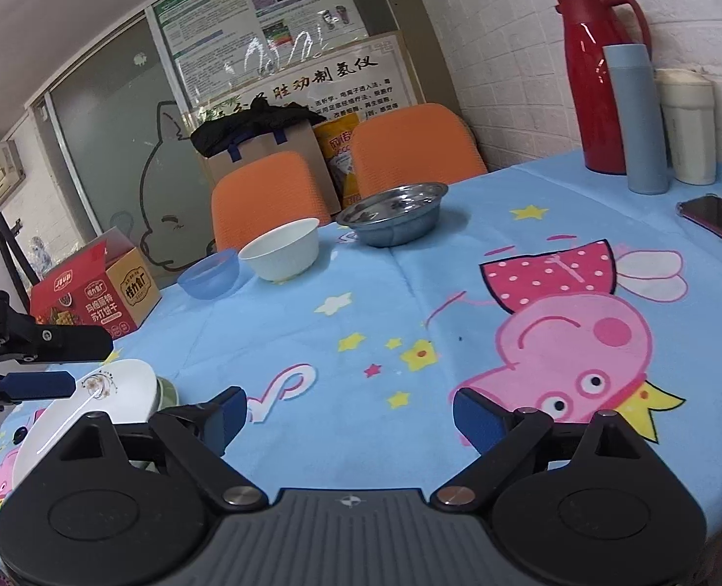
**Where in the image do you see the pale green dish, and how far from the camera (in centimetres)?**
<166, 391>, 25.8 centimetres

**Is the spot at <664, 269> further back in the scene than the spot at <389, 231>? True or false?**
false

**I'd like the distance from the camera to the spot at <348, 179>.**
132.3 centimetres

